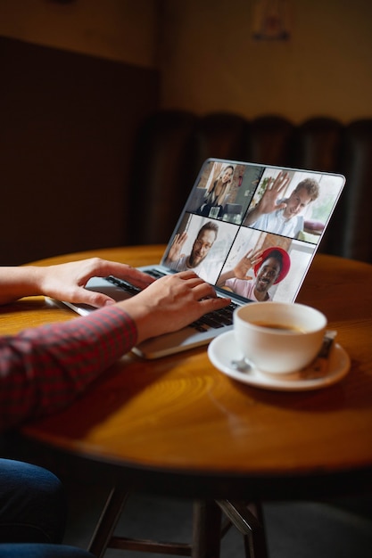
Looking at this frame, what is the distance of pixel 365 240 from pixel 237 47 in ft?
3.64

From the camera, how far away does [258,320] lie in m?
0.77

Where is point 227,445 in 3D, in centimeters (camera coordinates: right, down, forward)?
(5, 19, 58)

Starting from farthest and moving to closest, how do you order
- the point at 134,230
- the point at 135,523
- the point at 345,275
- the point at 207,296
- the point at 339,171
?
the point at 134,230 > the point at 339,171 > the point at 135,523 > the point at 345,275 > the point at 207,296

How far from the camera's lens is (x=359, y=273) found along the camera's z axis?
1395mm

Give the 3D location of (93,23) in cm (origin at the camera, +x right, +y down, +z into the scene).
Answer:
(-41, -114, 227)

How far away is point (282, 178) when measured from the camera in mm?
1069

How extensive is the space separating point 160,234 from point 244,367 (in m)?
1.64

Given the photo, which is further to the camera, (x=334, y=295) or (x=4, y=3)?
(x=4, y=3)

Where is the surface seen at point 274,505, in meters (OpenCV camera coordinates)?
(0.30, 0.77, 1.72)

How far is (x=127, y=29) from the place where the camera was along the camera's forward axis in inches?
96.1

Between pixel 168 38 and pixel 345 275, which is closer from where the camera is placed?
pixel 345 275

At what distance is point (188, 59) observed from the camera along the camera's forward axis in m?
2.57

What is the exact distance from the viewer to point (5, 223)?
2053 millimetres

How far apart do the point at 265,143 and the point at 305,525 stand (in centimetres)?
147

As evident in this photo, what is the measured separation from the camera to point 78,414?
25.0 inches

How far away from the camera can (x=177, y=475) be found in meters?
0.55

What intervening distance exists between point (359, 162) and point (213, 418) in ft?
5.37

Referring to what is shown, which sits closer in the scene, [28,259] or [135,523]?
[135,523]

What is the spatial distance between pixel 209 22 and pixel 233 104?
1.35 ft

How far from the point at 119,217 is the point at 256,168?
1471mm

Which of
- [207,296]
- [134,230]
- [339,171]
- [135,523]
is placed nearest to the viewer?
[207,296]

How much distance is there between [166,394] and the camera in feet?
2.26
